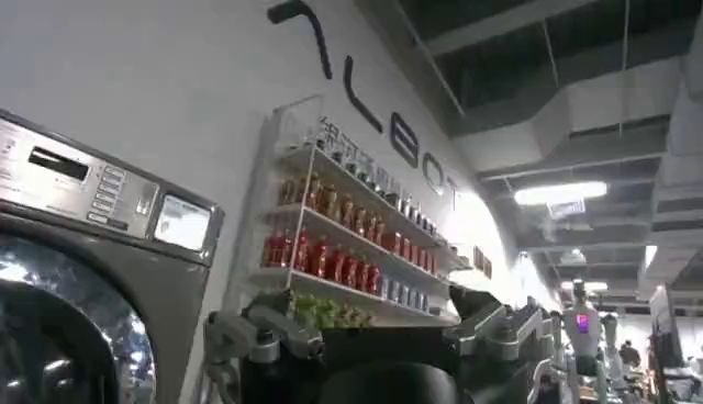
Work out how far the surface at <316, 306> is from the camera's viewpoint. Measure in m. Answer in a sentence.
The surface at <316, 306> sits 1.89 m from the camera.
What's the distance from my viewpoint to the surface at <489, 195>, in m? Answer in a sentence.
The range from the camera to the surface at <489, 195> is 6.04 m.
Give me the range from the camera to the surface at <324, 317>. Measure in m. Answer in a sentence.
From the lens, the surface at <324, 317> is about 1.90 m away.
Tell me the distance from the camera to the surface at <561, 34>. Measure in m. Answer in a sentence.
The distance from the camera to the surface at <561, 34> is 4.00 m.
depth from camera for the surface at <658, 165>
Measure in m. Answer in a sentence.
Along the camera's viewing axis, the surface at <658, 165> is 5.06 m out.
